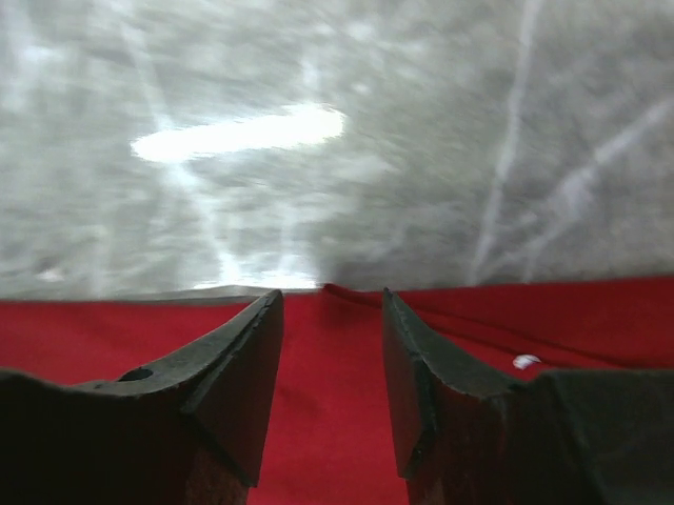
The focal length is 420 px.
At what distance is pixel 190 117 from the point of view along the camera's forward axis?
0.165 meters

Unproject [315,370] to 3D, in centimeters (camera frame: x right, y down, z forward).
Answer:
(-1.3, 5.2, 17.9)

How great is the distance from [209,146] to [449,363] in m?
0.131

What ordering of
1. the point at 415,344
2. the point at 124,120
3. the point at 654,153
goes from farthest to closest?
the point at 124,120
the point at 654,153
the point at 415,344

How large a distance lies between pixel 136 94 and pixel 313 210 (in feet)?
0.281

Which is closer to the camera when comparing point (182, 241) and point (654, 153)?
point (654, 153)

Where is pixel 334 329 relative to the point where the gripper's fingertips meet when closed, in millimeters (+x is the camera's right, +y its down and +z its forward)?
(1, 15, 26)

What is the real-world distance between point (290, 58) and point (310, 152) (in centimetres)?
3.5

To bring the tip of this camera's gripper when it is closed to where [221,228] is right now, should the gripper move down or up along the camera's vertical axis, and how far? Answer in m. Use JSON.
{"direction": "up", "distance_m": 0.028}

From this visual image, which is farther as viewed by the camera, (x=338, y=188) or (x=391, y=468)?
(x=391, y=468)

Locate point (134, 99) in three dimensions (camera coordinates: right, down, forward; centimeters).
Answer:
(-8.6, -6.1, 16.6)

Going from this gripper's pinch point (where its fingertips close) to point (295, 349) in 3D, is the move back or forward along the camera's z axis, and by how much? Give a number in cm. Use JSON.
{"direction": "forward", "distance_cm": 3.0}

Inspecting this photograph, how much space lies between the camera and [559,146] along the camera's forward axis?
0.147 meters

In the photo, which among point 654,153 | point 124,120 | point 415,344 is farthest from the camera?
point 124,120

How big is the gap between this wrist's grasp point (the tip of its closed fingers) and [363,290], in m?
0.029

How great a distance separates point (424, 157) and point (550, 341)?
0.085 m

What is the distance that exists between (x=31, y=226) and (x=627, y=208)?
0.832ft

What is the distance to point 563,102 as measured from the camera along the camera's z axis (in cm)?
14.3

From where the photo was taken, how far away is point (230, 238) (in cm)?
17.7

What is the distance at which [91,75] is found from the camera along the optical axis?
0.166m

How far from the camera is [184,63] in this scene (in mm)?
159

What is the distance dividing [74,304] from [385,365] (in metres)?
0.158

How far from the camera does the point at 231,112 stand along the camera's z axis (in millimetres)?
162

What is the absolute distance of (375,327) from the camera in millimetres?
171

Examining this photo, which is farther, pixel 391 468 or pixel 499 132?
pixel 391 468

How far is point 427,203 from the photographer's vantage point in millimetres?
160

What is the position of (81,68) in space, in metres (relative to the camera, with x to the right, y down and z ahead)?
(-0.107, -0.074, 0.166)
